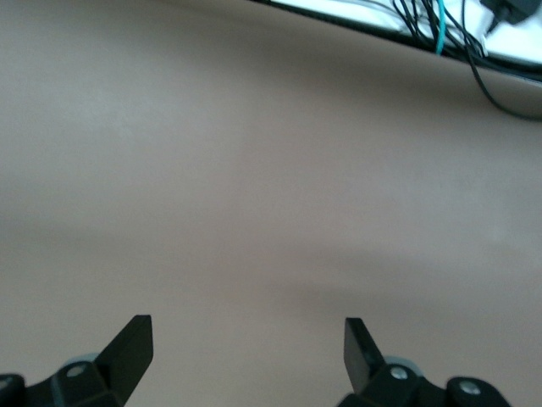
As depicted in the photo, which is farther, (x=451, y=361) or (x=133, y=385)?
(x=451, y=361)

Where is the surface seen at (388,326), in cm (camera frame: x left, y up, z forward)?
(-20.8, -21.9, 59.1)

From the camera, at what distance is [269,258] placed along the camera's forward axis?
1.860 feet

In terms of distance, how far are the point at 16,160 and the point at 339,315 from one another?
1.980 ft

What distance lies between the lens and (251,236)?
0.562 meters

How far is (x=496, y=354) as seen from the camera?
1.993 feet

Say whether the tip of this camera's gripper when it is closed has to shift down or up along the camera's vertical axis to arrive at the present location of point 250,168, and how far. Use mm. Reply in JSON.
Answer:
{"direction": "up", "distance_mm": 121}

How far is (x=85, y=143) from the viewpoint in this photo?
1.753ft

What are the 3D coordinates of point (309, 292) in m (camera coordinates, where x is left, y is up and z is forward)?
(-0.064, -0.155, 0.577)

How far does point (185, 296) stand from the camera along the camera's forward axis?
1.857 feet

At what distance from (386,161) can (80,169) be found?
514 millimetres

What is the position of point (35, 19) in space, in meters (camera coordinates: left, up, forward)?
(0.375, 0.292, 0.513)

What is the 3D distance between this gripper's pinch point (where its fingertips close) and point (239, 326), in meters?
0.443

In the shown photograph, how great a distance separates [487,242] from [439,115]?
0.245 metres

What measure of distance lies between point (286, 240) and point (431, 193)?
267 millimetres

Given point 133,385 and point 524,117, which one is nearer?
point 133,385

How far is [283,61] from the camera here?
53.8cm

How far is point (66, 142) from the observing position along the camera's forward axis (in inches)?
20.96

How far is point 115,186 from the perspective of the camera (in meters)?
0.543

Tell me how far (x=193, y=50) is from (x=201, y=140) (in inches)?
5.71

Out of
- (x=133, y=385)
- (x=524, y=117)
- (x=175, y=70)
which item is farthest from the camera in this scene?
(x=524, y=117)

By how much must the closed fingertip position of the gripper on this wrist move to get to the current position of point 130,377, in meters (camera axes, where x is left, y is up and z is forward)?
(0.045, -0.008, -0.037)

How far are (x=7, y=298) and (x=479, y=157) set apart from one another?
0.850m

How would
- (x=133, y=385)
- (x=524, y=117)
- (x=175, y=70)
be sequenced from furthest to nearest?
(x=524, y=117) → (x=175, y=70) → (x=133, y=385)

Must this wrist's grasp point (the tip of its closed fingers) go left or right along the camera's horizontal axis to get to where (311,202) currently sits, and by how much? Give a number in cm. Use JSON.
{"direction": "right", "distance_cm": 7.6}

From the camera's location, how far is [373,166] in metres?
0.562

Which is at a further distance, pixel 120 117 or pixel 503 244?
pixel 503 244
